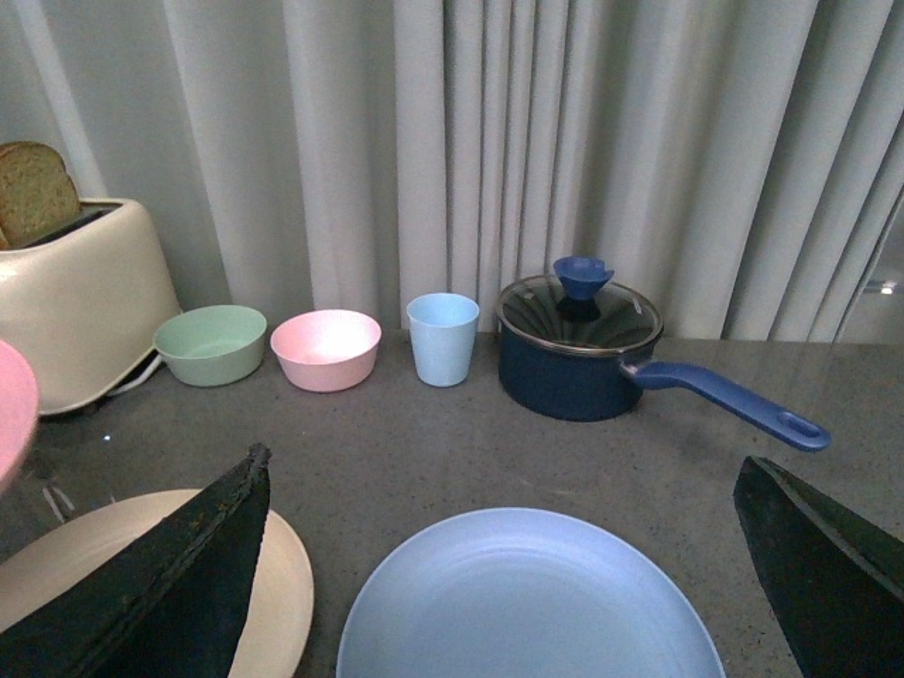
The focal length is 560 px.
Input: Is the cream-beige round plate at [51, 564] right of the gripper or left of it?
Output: left
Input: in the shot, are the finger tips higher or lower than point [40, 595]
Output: higher
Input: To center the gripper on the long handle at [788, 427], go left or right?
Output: right
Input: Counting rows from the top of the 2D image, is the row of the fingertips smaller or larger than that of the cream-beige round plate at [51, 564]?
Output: smaller
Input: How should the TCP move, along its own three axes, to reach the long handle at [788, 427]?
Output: 23.8 cm right, 18.7 cm down, 25.0 cm forward
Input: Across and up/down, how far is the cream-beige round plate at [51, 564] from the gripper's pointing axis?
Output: 28.0 cm left, 24.7 cm down
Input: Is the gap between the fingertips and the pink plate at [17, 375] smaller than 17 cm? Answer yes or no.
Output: no
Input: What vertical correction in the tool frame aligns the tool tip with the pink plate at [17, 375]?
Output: 11.9 cm down
